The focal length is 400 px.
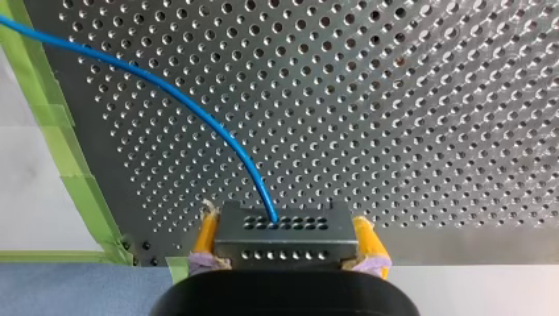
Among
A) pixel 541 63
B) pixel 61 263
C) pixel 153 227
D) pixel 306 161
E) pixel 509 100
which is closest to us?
pixel 541 63

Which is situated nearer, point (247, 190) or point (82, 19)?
point (82, 19)

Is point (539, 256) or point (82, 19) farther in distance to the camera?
point (539, 256)

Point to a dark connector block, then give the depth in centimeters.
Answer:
[284, 241], 11.1 centimeters

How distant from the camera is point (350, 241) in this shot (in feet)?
0.369

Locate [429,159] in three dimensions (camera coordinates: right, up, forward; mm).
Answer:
(147, 9, 394)

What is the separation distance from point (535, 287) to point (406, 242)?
17.6 cm

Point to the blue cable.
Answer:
(198, 104)

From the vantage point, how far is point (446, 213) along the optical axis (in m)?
0.431

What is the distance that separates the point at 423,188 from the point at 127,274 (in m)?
0.505

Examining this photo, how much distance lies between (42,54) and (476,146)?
422 mm

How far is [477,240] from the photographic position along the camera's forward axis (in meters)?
0.447

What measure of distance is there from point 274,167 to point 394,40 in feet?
0.565

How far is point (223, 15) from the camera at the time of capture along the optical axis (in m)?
0.337

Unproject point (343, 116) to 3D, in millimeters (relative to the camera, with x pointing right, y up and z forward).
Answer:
(60, 51, 383)

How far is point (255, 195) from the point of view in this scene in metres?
0.448

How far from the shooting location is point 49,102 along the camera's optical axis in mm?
408

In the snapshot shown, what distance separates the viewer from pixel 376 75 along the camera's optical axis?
35.1 centimetres

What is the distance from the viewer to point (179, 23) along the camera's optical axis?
0.345 meters
